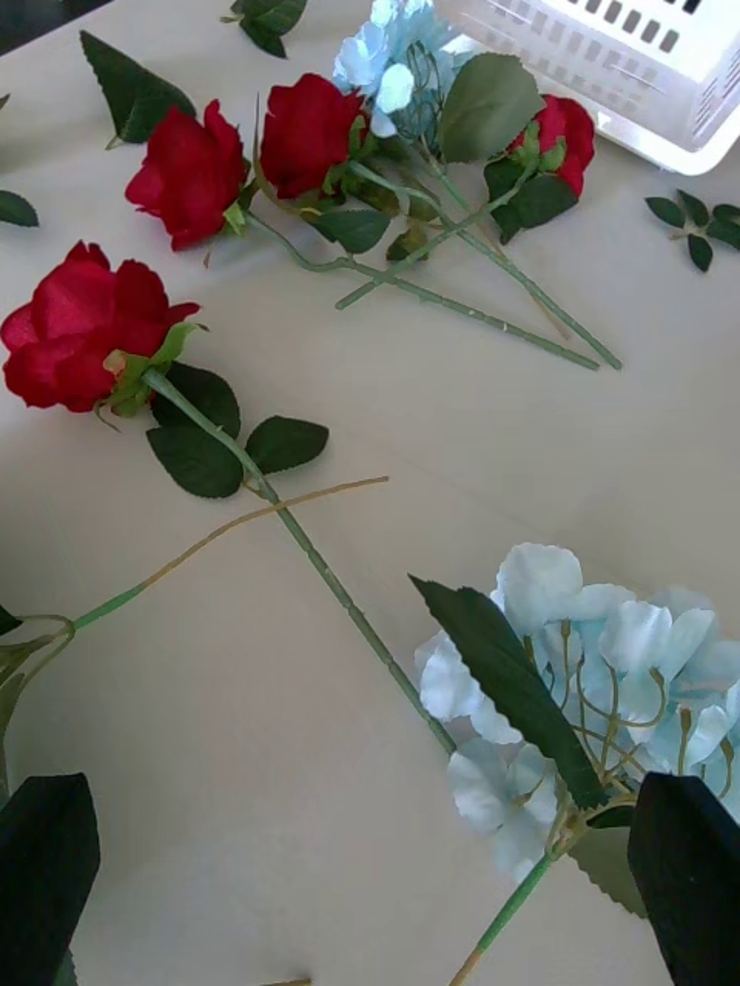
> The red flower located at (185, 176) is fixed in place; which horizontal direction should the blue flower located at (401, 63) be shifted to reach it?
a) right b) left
b
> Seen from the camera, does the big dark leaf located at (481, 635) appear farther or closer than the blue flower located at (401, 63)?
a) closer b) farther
a
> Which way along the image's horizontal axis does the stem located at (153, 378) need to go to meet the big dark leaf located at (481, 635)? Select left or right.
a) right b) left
a
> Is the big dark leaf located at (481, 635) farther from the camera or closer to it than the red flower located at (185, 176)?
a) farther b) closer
b
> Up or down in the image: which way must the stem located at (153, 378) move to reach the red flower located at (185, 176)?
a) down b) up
b
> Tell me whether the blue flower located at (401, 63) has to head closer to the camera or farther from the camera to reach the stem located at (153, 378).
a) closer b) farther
a
